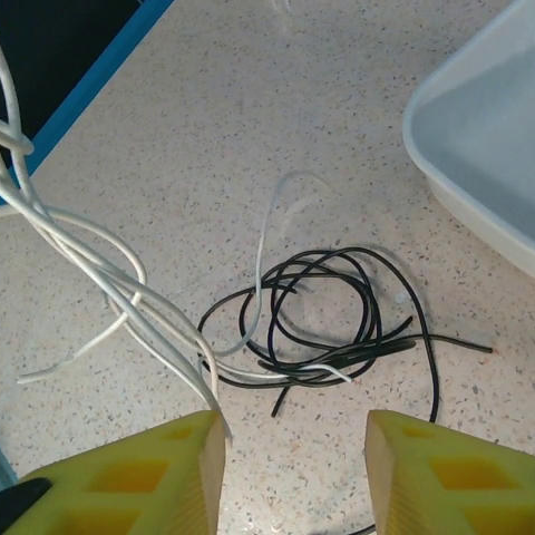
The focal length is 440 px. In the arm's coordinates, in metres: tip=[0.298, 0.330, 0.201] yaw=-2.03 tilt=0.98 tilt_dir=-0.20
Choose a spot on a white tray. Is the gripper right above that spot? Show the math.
White tray: pixel (523, 133)
Spot straight below the gripper: (410, 470)
Offset right in the picture ≈ 0.105 m
Offset up in the picture ≈ 0.210 m
Picture right, in the arm's axes = (cos(yaw), sin(yaw)) = (cos(-2.03), sin(-2.03)) = (-0.443, -0.896)
Picture up, in the arm's axes = (-sin(yaw), cos(yaw)) = (0.896, -0.443)
Move = offset right × picture right + offset up × picture up = 0.105 × (-0.443, -0.896) + 0.210 × (0.896, -0.443) = (0.142, -0.187) m
New position = tip + move = (0.298, 0.330) + (0.142, -0.187) = (0.440, 0.143) m
Length of the move = √(0.142² + (-0.187)²) = 0.235 m
Lined up (within 0.02 m)? 0.235 ≥ 0.02, so no
